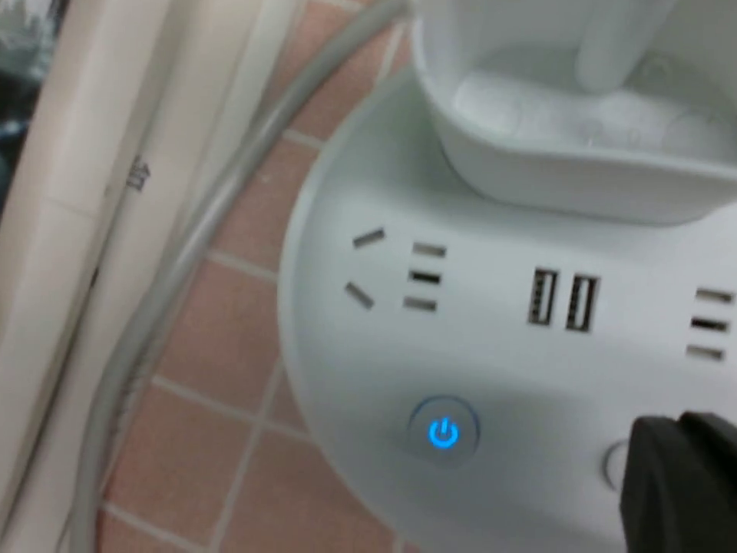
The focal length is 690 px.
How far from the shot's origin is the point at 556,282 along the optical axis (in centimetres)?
15.3

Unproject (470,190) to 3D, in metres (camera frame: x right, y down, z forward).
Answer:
(0.023, -0.020, 0.157)

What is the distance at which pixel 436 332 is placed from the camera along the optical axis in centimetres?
15.7

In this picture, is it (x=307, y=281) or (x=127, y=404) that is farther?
(x=127, y=404)

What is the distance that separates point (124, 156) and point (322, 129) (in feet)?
0.170

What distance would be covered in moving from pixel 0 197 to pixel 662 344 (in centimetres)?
15.5

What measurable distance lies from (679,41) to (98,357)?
0.168 m

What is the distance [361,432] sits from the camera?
0.161 metres

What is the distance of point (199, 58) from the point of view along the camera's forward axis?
19.6 centimetres

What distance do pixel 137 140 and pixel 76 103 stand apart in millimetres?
21

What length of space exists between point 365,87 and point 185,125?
0.166ft

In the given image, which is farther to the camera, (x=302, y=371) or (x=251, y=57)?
(x=251, y=57)

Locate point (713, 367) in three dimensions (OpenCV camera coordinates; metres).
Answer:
(0.075, 0.020, 0.146)

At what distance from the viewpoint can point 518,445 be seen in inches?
6.03

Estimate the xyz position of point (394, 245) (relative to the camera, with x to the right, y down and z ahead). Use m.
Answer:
(0.006, -0.007, 0.160)

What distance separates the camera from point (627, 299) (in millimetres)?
150

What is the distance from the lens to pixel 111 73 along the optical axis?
0.174 metres

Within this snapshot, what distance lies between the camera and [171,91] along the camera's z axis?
0.196 meters

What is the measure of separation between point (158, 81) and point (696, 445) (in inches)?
6.22

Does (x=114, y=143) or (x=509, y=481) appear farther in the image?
(x=114, y=143)

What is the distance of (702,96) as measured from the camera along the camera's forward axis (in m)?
0.153
